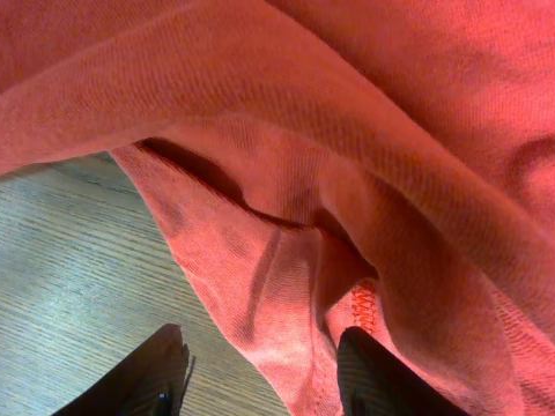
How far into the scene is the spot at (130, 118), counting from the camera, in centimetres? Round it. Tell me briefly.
Close to 6 cm.
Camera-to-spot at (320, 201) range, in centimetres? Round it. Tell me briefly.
Somewhere near 10 cm.
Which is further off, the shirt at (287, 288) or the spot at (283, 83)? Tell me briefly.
Looks like the shirt at (287, 288).
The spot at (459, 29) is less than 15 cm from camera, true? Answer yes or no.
Yes.
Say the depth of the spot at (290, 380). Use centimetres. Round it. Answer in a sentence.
I'd say 13 cm.
